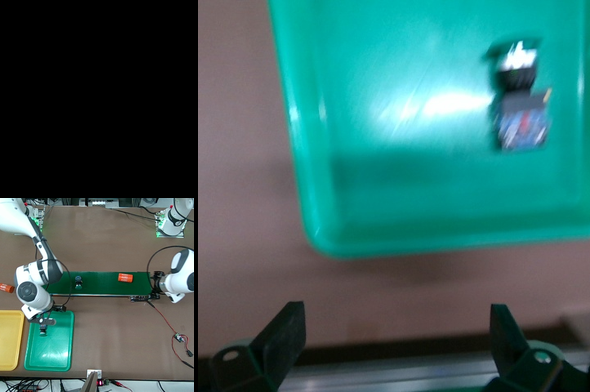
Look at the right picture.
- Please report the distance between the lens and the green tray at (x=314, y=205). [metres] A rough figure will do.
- Maybe 0.26m.
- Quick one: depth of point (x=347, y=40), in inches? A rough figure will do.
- Estimated at 10in.
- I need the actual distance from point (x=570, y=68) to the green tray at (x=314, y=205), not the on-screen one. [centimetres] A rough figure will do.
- That's roughly 23cm.
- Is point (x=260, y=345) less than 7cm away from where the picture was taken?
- no
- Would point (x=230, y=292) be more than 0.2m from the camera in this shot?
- yes
